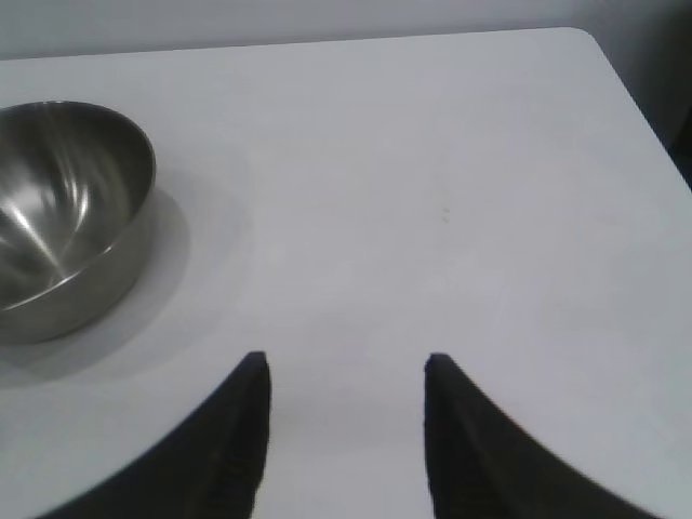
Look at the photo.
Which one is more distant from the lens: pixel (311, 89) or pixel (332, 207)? pixel (311, 89)
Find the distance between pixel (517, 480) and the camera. roughly 0.075 metres
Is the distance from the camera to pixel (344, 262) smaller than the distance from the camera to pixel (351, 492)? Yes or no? no
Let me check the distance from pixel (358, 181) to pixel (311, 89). roughly 0.157 metres
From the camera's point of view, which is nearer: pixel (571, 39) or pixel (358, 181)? pixel (358, 181)
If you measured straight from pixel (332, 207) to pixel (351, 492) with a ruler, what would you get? roughly 0.231 metres
